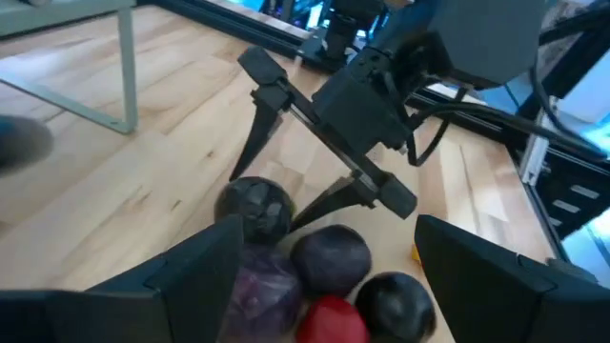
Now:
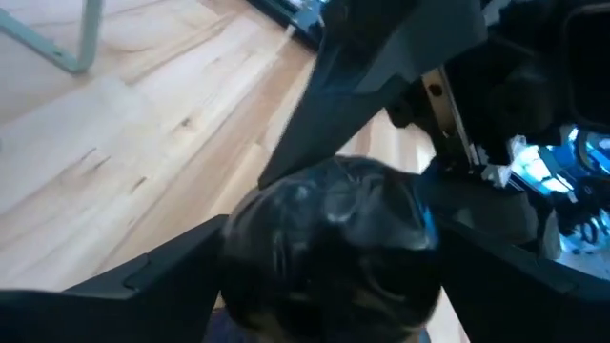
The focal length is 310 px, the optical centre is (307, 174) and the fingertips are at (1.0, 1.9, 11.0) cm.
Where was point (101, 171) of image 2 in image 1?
[148, 200]
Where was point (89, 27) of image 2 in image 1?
[128, 98]
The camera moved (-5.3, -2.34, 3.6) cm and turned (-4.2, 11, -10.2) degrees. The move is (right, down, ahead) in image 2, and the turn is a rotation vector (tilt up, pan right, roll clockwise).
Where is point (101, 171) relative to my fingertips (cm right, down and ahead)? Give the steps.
Same point in image 1: (148, 200)
Lens distortion: small
Corrected for the turn = (148, 200) rotated by (4.2, -11, 10.2) degrees = (63, 141)
Parallax in x = 63 - 101 = -38 px
Pixels from centre = 63 - 307 = -244 px
Depth = (focal length × move right - pixels from centre × move ahead) / parallax = (310 × (-5.3) - (-244) × 3.6) / (-38) = (-1643 - (-878.4)) / (-38) = -764.6 / (-38) = 20.1 cm
Right of the camera = (x - centre x) × depth / focal length = (101 - 307) × 20.1 / 310 = -13.4 cm
Down from the camera = (y - centre y) × depth / focal length = (171 - 174) × 20.1 / 310 = -0.2 cm
From the fingertips = (right, down, depth) - fingertips = (-13.4, -0.2, 20.1) - (1.0, 1.9, 11.0) = (-14.4, -2.1, 9.1) cm
If I closed now, would that point be between the fingertips? no
